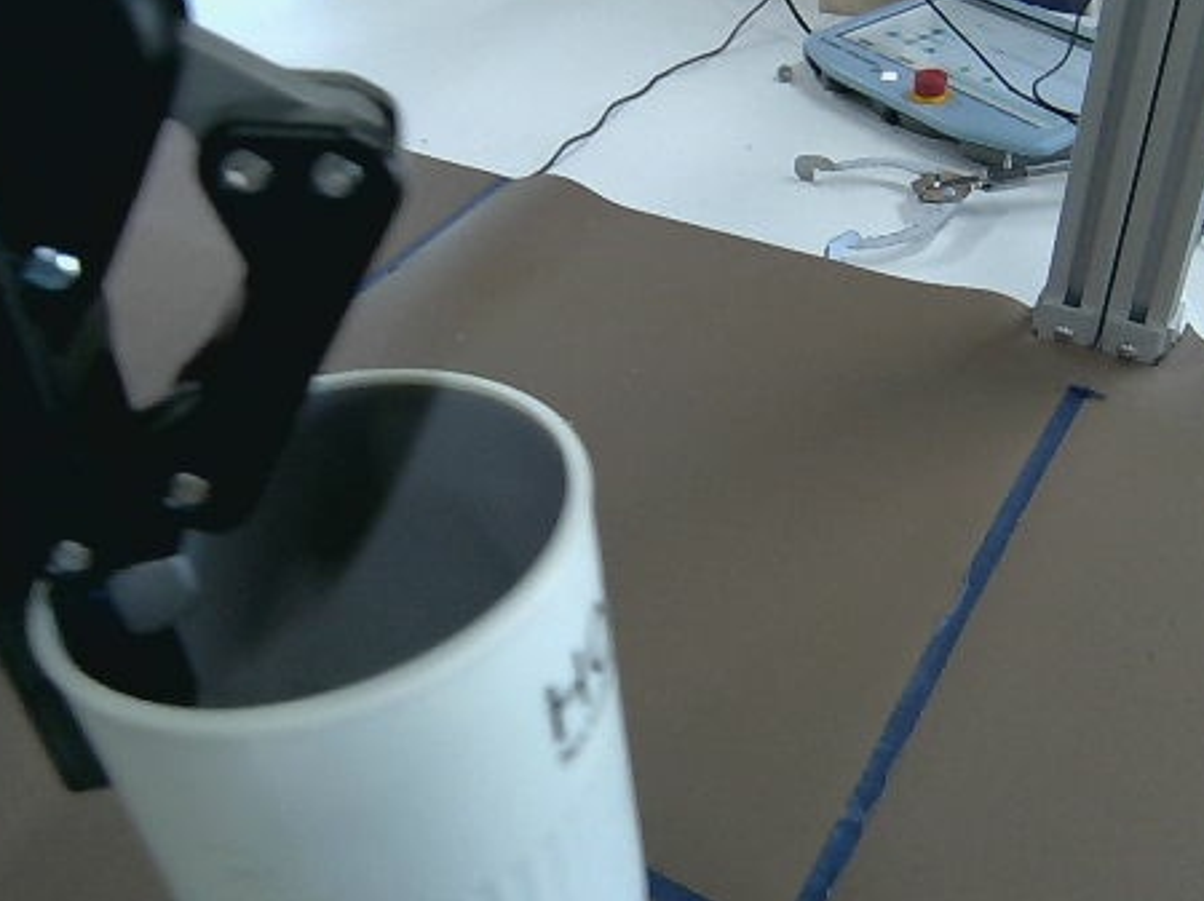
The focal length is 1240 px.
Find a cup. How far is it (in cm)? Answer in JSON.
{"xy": [418, 819], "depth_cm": 18.8}
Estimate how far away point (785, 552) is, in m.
0.55
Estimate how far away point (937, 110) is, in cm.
102.7
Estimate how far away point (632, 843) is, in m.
0.23
